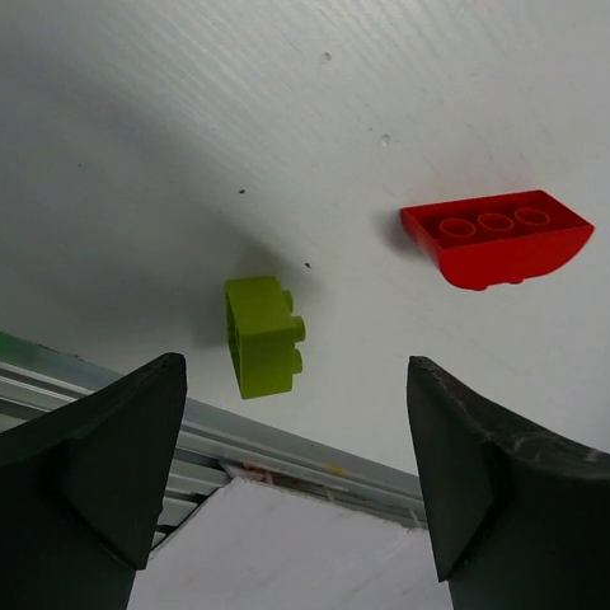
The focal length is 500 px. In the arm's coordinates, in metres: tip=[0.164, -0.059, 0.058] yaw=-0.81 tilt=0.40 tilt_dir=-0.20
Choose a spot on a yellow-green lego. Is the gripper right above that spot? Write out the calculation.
Yellow-green lego: at (266, 331)
Where the gripper would land: (269, 310)
Error right in the picture ≈ -0.003 m
Error up in the picture ≈ -0.003 m
Picture right, in the arm's axes = (cos(yaw), sin(yaw)) = (cos(-0.81), sin(-0.81)) = (0.689, -0.724)
Picture up, in the arm's axes = (-sin(yaw), cos(yaw)) = (0.724, 0.689)
Move = error right × picture right + error up × picture up = -0.003 × (0.689, -0.724) + (-0.003) × (0.724, 0.689) = (-0.004, 0.000) m
Target = tip + move = (0.164, -0.059) + (-0.004, 0.000) = (0.160, -0.059) m
Distance to move = √((-0.004)² + 0.000²) = 0.004 m
Lined up (within 0.02 m)? 0.004 < 0.02, so yes
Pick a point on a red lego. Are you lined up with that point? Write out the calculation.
Red lego: at (512, 238)
Where the gripper would land: (269, 310)
Error right in the picture ≈ 0.086 m
Error up in the picture ≈ 0.018 m
Picture right, in the arm's axes = (cos(yaw), sin(yaw)) = (cos(-0.81), sin(-0.81)) = (0.689, -0.724)
Picture up, in the arm's axes = (-sin(yaw), cos(yaw)) = (0.724, 0.689)
Move = error right × picture right + error up × picture up = 0.086 × (0.689, -0.724) + 0.018 × (0.724, 0.689) = (0.072, -0.050) m
Target = tip + move = (0.164, -0.059) + (0.072, -0.050) = (0.236, -0.109) m
Distance to move = √(0.072² + (-0.050)²) = 0.088 m
Lined up (within 0.02 m)? 0.088 ≥ 0.02, so no
